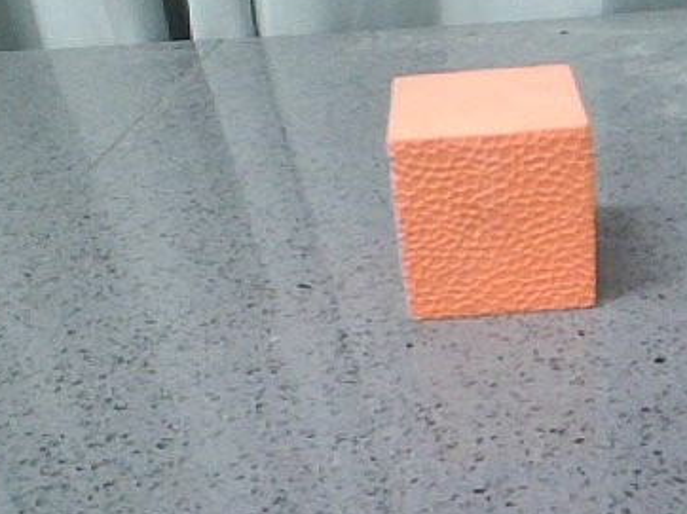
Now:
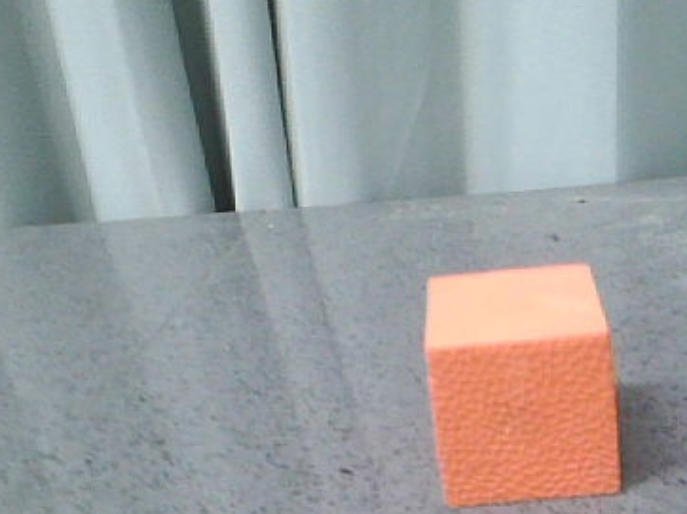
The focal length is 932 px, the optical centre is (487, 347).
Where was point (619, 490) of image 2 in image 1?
[594, 303]
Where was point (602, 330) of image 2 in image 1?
[581, 125]
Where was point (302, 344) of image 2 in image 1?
[260, 166]
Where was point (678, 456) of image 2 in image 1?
[658, 272]
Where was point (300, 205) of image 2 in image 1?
[261, 35]
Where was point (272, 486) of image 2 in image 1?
[224, 299]
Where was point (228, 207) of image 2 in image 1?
[184, 37]
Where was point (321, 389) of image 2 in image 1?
[280, 209]
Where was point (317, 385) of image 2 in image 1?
[276, 205]
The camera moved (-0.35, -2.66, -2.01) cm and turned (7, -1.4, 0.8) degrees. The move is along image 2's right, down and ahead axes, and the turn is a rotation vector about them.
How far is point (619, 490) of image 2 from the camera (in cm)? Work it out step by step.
Match in image 1: (594, 303)
Lens distortion: small
With the camera's turn undone = (594, 303) rotated by (-7, 1.4, -0.8) degrees = (618, 415)
Disparity in y = 415 - 490 = -75 px
Pixels from centre = 415 - 347 = 68 px
Depth = (focal length * move down - pixels from centre * move ahead) / disparity = (932 * (-2.66) - 68 * (-2.01)) / (-75) = (-2479.12 - (-136.68)) / (-75) = -2342.44 / (-75) = 31.2 cm
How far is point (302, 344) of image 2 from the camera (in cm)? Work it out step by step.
Match in image 1: (260, 166)
Lens distortion: small
With the camera's turn undone = (260, 166) rotated by (-7, 1.4, -0.8) degrees = (286, 286)
Disparity in y = 286 - 344 = -58 px
Pixels from centre = 286 - 347 = -61 px
Depth = (focal length * move down - pixels from centre * move ahead) / disparity = (932 * (-2.66) - (-61) * (-2.01)) / (-58) = (-2479.12 - 122.61) / (-58) = -2601.73 / (-58) = 44.9 cm
